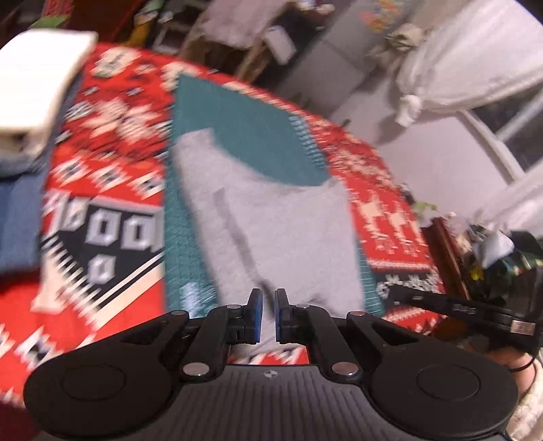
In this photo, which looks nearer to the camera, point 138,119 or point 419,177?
point 138,119

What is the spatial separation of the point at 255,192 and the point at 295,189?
0.074 meters

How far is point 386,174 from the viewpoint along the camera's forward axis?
2.179 feet

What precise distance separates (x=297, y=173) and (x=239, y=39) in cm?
95.8

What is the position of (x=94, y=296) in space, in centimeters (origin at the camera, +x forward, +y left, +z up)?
(15.2, 13.3, -4.5)

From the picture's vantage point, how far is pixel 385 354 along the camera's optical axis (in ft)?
0.201

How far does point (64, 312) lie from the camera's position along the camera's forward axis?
131 mm

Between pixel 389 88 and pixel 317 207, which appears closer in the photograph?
pixel 317 207

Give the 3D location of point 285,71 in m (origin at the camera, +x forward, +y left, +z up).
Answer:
(1.441, -0.092, 1.112)

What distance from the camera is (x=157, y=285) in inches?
7.36

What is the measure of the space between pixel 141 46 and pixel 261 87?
36.08 inches

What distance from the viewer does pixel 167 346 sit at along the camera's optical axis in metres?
0.066

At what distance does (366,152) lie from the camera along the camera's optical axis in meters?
0.669

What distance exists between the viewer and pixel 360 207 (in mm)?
453

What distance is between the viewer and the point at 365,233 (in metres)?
0.413

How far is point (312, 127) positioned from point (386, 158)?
1.193 m

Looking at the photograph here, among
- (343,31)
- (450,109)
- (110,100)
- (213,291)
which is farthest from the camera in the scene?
(343,31)

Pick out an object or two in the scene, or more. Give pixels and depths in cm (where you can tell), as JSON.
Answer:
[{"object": "teal cutting mat", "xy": [244, 126], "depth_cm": 37.7}, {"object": "curtained window", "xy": [475, 68]}, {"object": "grey garment", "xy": [272, 221], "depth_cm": 27.0}]
